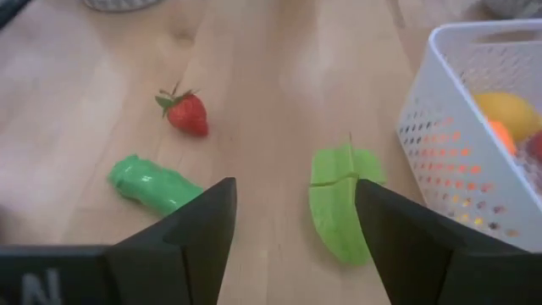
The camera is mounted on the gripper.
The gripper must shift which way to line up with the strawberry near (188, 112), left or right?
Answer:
left
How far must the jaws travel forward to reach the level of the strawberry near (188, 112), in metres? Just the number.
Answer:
0.120
